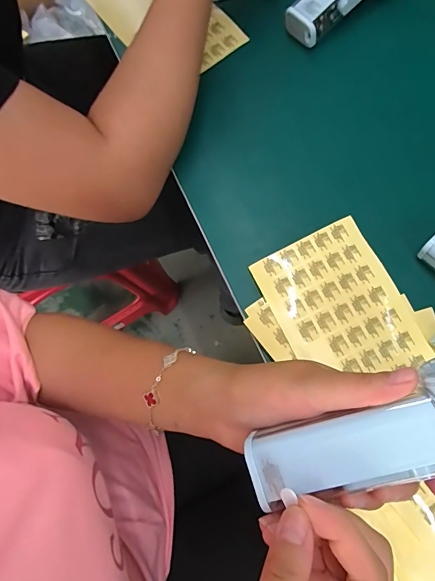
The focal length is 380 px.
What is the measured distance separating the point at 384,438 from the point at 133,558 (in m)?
0.30

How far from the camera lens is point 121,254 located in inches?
23.37

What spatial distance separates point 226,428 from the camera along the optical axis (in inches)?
8.95

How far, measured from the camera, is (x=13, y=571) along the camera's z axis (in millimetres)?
212

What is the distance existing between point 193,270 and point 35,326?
2.593 ft

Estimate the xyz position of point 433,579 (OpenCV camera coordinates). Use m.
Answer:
(0.160, 0.214, 0.265)

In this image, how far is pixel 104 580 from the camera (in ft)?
0.79

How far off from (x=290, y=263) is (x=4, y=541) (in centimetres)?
26.7

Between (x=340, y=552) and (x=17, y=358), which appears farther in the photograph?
(x=17, y=358)

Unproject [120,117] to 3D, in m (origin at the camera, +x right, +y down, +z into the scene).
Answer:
(-0.077, -0.140, 0.320)

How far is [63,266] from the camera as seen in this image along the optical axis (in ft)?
1.88

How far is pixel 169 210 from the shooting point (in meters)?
0.54

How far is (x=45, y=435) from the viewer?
26.1 cm

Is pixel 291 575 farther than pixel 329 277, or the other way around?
pixel 329 277

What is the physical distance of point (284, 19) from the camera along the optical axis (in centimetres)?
39.5

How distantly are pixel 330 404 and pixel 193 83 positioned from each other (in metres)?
0.29

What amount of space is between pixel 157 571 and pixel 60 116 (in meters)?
0.42

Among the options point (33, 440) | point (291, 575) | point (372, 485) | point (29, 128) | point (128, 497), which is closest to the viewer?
point (291, 575)

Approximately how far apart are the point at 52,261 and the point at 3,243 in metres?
0.06

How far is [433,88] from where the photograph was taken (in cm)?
42.2

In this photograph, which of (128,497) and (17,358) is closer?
(17,358)

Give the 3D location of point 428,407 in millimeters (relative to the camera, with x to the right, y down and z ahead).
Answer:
(103, 57, 175)

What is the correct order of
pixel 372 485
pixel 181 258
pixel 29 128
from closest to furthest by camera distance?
1. pixel 372 485
2. pixel 29 128
3. pixel 181 258
